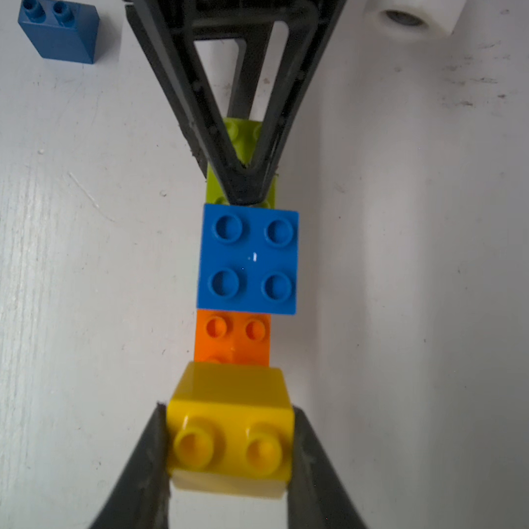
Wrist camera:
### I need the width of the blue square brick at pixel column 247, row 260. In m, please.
0.031 m

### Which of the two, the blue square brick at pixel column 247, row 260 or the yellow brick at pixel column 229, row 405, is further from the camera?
The blue square brick

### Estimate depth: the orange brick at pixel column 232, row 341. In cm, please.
11.2 cm

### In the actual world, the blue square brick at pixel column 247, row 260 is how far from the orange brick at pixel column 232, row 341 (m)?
0.028 m

